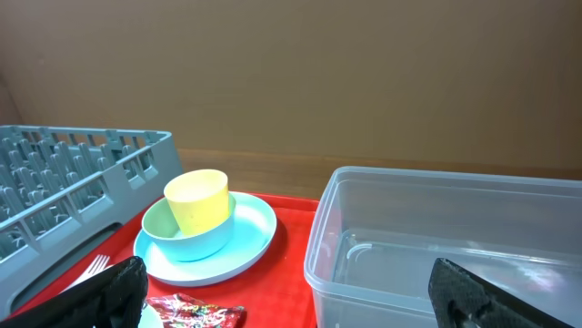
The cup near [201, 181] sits 12 inches from the gripper's fingertips.
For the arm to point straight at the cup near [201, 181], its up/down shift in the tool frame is 4 inches down.
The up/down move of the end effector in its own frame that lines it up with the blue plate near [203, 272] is 7 inches down.
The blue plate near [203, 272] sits 11 inches from the gripper's fingertips.
